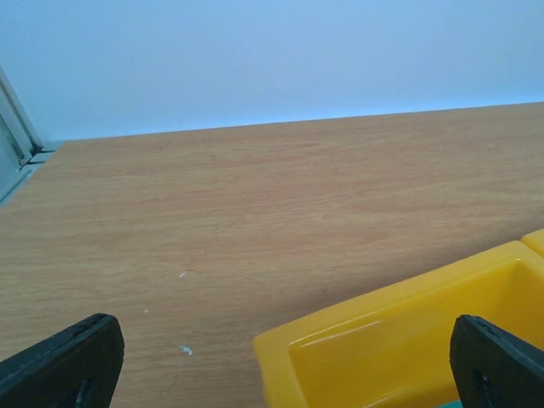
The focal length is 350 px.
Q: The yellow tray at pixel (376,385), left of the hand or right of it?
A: Easy: right.
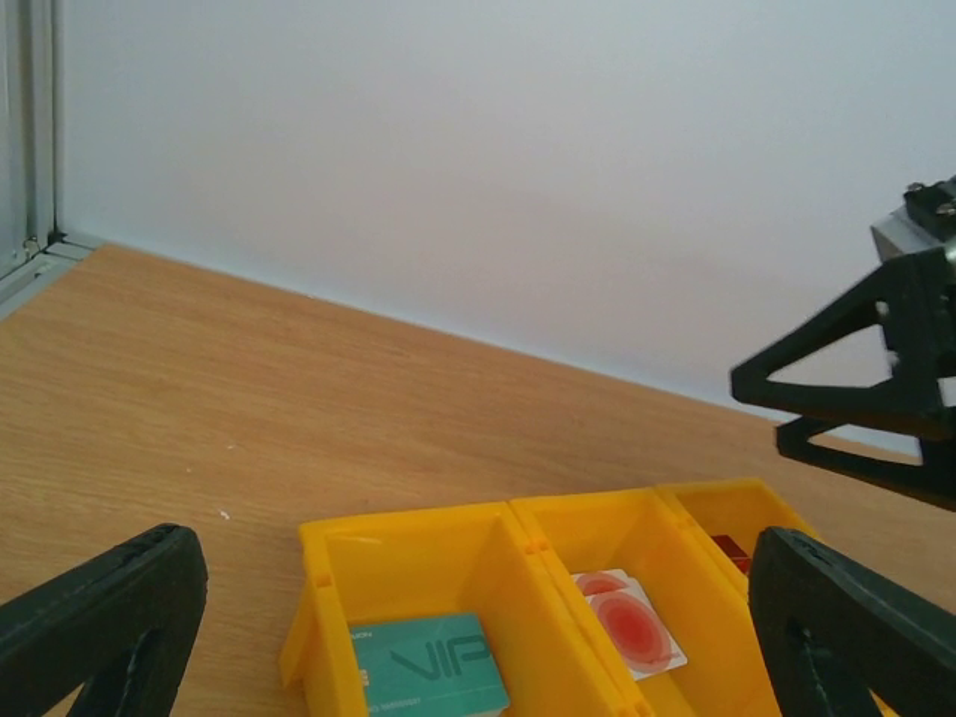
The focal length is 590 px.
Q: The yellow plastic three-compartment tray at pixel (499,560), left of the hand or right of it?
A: Easy: right.
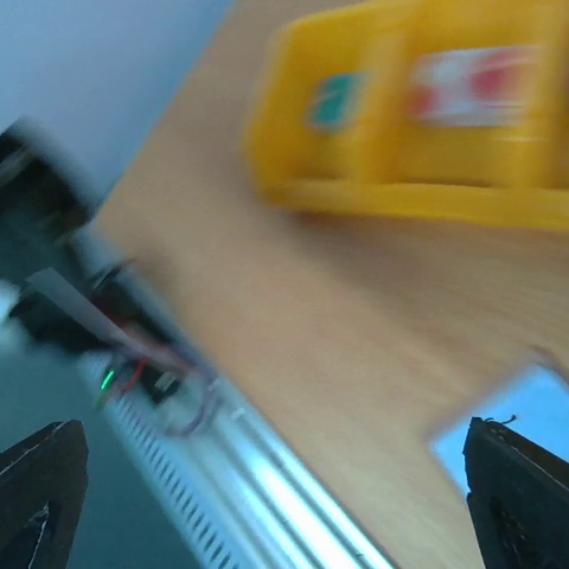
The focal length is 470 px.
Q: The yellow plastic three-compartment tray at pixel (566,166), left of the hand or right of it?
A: Easy: right.
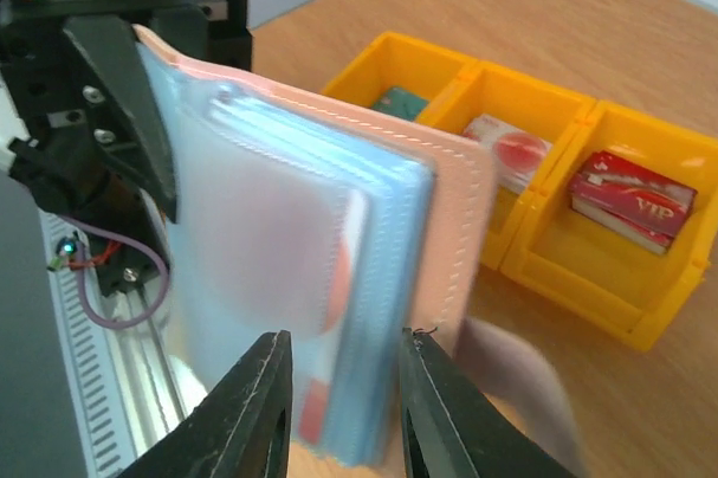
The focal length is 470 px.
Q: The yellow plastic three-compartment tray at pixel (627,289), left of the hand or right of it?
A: Easy: right.
